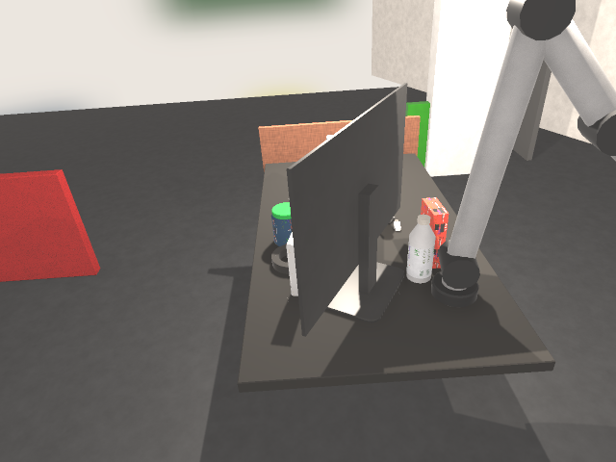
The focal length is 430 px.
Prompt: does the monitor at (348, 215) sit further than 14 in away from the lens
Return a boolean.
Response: True

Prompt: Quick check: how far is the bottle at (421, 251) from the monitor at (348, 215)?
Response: The direct distance between the bottle at (421, 251) and the monitor at (348, 215) works out to 9.8 in.

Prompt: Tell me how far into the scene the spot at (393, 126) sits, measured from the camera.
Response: In this image, the depth of the spot at (393, 126) is roughly 40.7 in.

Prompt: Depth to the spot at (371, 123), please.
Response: The z-distance from the camera to the spot at (371, 123) is 35.5 in.

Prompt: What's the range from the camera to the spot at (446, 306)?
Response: The distance between the camera and the spot at (446, 306) comes out to 39.8 in.

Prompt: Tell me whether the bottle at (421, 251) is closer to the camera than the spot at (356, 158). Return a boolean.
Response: False

